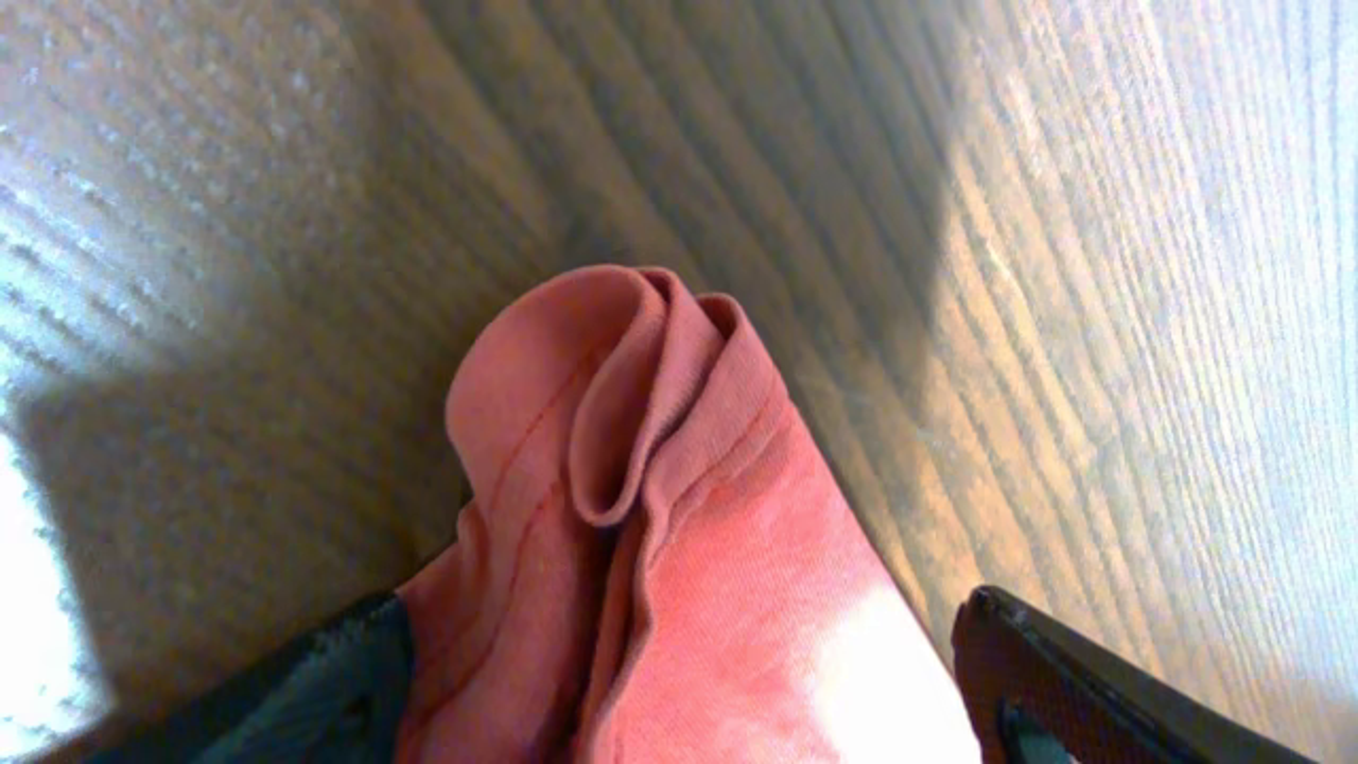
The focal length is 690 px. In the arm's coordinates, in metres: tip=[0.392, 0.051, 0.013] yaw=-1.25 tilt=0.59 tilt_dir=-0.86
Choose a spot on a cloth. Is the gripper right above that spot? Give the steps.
Cloth: pixel (610, 374)
Spot straight below the gripper: (647, 596)
Offset right in the image ≈ -0.004 m
Offset up in the image ≈ 0.033 m
Image right, in the arm's axes = (cos(yaw), sin(yaw)) = (cos(-1.25), sin(-1.25)) = (0.315, -0.949)
Image up, in the arm's axes = (-sin(yaw), cos(yaw)) = (0.949, 0.315)
Move = offset right × image right + offset up × image up = -0.004 × (0.315, -0.949) + 0.033 × (0.949, 0.315) = (0.030, 0.014) m
Target = tip + move = (0.392, 0.051) + (0.030, 0.014) = (0.422, 0.065) m
Length of the move = √(0.030² + 0.014²) = 0.033 m
Lined up (within 0.02 m)? 0.033 ≥ 0.02, so no
